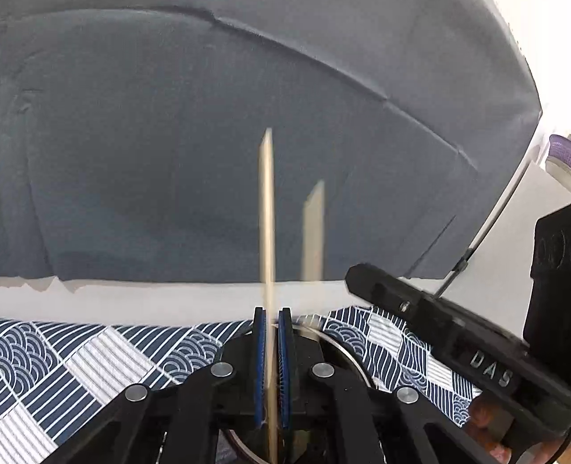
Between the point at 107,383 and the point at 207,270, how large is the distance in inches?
7.68

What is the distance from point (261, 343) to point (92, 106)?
0.228 meters

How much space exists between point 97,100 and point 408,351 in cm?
55.6

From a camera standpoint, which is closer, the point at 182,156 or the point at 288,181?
the point at 182,156

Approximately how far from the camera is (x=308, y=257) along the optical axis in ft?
1.366

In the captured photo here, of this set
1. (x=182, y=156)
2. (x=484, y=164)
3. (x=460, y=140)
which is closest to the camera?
(x=182, y=156)

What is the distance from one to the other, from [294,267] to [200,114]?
0.270 m

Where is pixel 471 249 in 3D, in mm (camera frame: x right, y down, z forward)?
(591, 45, 722)

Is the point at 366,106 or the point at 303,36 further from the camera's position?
the point at 366,106

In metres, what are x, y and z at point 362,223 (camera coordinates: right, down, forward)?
(0.119, -0.014, 0.412)

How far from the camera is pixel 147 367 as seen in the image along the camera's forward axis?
0.240 meters

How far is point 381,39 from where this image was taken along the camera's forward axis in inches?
9.02

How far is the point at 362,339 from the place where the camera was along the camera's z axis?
0.400 m

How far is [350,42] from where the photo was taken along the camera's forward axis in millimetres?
223

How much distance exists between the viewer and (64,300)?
0.273m

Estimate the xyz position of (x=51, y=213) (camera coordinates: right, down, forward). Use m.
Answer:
(-0.242, -0.024, 0.208)

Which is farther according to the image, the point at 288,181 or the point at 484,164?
the point at 484,164

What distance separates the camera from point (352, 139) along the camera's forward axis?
0.302 metres

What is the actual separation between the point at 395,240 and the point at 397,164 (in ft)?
0.578

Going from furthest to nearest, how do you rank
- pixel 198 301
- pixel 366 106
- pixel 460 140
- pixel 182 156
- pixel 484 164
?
pixel 484 164 > pixel 460 140 > pixel 198 301 > pixel 366 106 > pixel 182 156

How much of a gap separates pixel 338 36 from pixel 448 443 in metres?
0.299

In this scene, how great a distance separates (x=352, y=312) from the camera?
1.490ft

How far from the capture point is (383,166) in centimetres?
34.9
